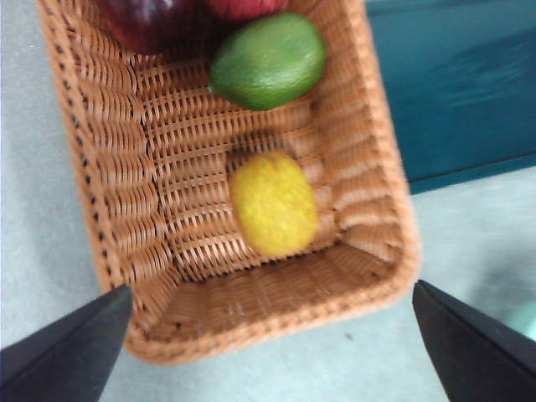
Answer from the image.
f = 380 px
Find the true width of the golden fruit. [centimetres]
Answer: about 5.6 centimeters
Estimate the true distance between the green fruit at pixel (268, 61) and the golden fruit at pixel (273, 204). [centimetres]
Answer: about 9.1 centimeters
